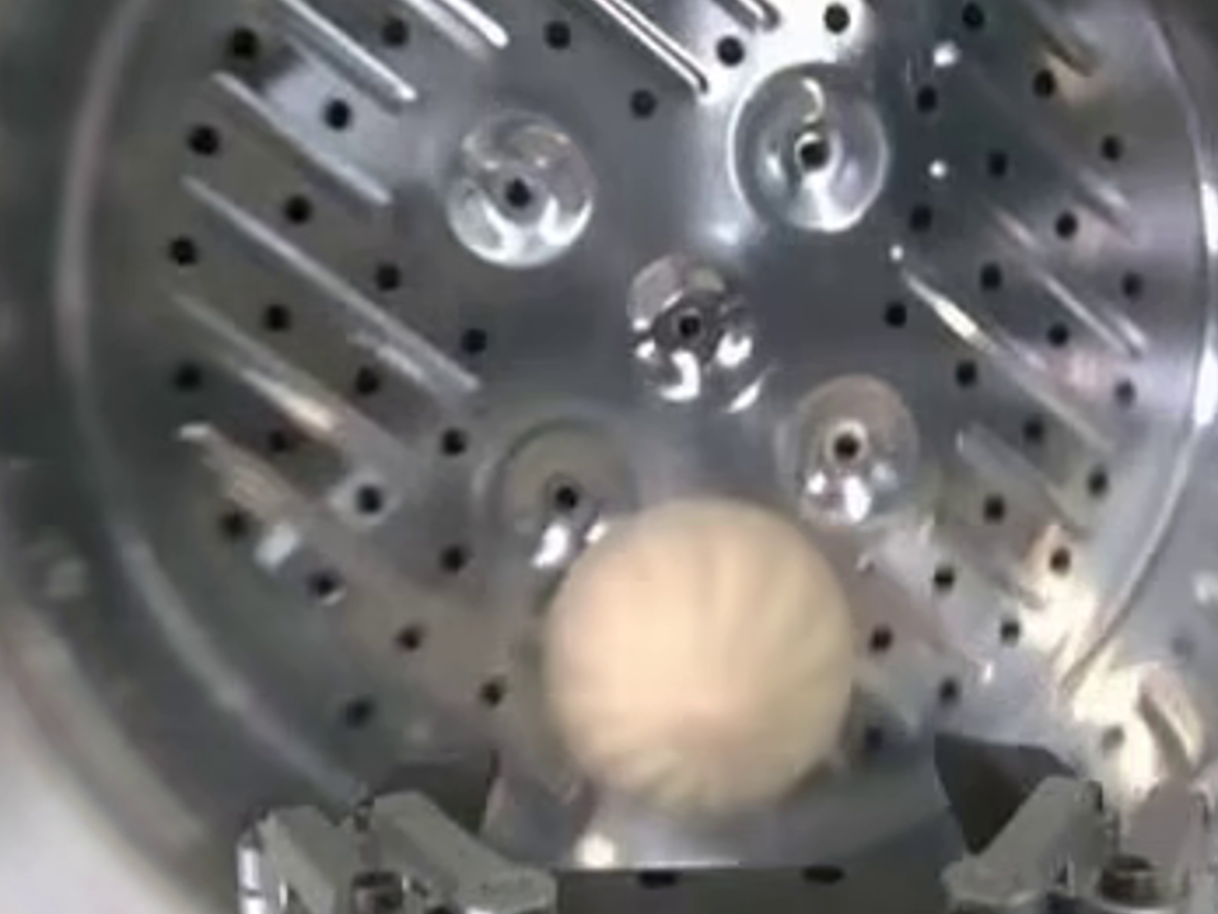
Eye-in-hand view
How wide is the bun where the fingers would close on it in cm?
=> My estimate is 7.3 cm.
From the camera, how far is the bun in cm?
=> About 25.3 cm from the camera.
